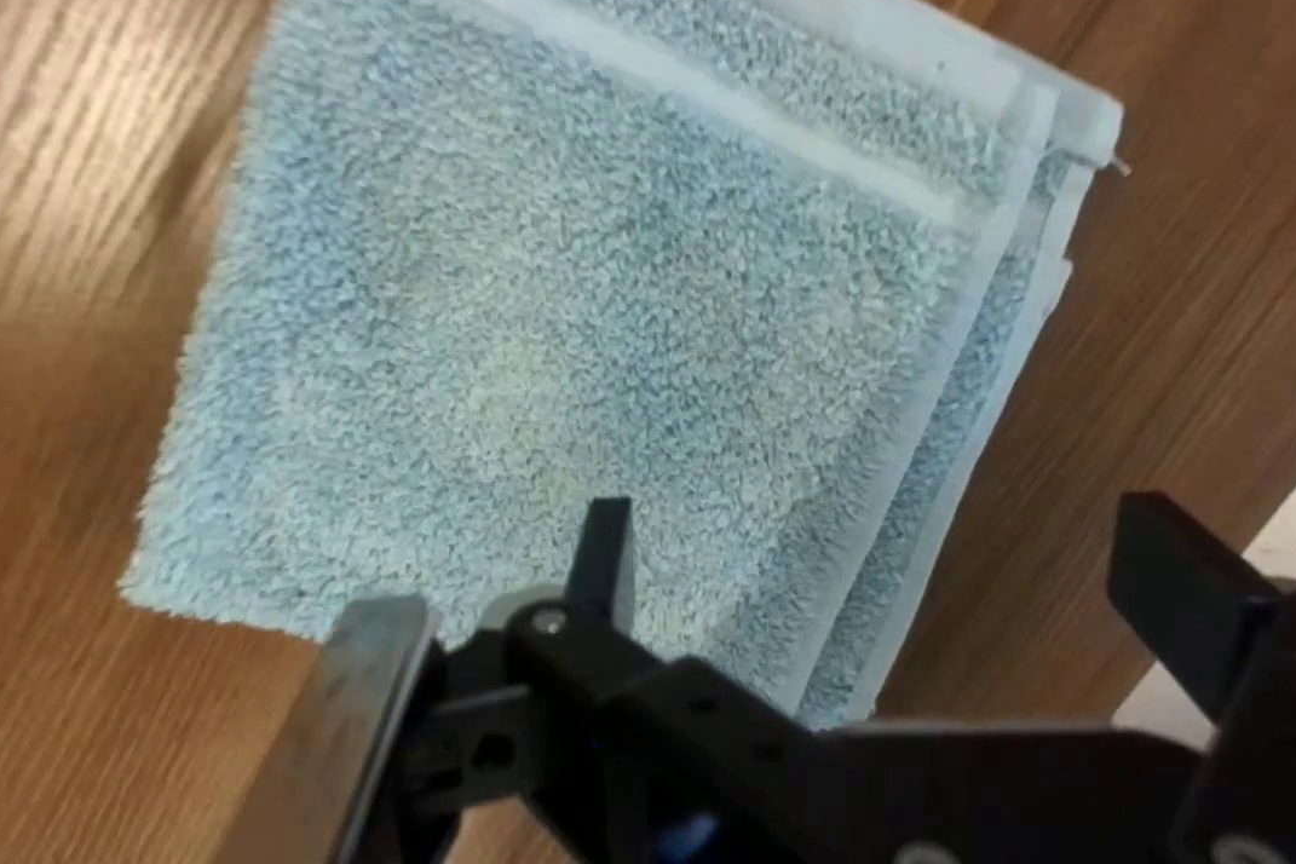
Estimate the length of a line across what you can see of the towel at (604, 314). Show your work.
Physical size ≈ 18.3 cm
Edges: (217, 248), (1011, 385)
Size in the image = sqrt((1011 - 217)^2 + (385 - 248)^2) = 806 px
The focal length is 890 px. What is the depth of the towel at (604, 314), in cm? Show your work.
Distance from the camera = focal length * physical size / size in the image = 890 * 18.3 / 806 = 20.2 cm
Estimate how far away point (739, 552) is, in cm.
22.7
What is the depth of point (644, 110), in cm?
18.5
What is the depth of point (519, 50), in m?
0.176
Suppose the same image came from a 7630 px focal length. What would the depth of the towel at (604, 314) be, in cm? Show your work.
Distance from the camera = focal length * physical size / size in the image = 7630 * 18.3 / 806 = 173.2 cm
